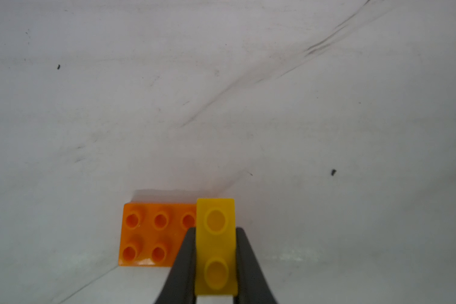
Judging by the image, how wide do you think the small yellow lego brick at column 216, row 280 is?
I'd estimate 1.6 cm.
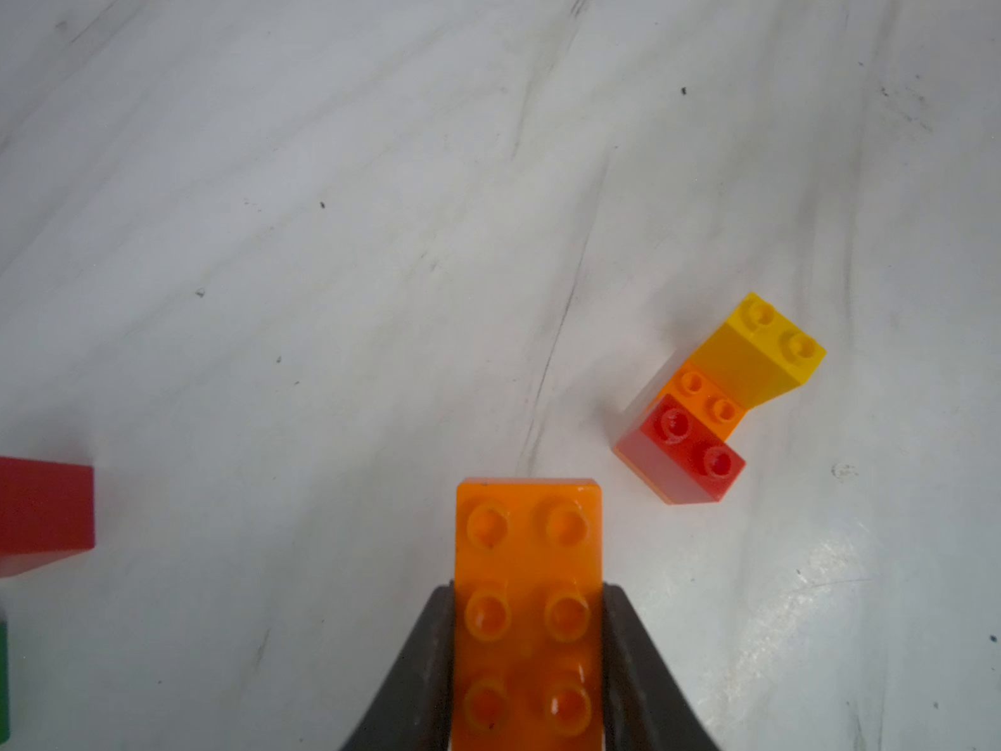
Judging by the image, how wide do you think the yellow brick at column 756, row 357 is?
I'd estimate 3.1 cm.
